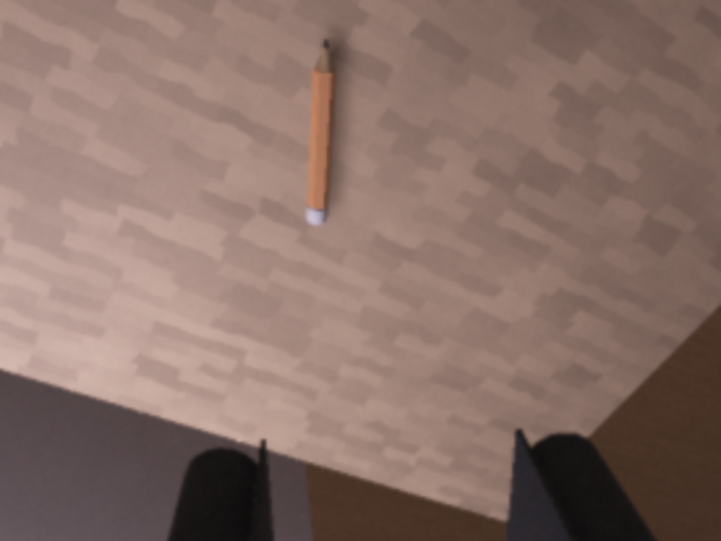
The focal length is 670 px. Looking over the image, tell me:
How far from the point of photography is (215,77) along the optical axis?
0.31 meters

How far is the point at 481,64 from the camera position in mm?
328

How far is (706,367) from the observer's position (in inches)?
71.78

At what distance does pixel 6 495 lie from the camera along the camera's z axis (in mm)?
639

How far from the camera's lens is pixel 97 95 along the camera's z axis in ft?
1.00

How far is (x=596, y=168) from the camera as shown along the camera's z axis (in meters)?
0.37

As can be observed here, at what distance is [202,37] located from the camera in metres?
0.30
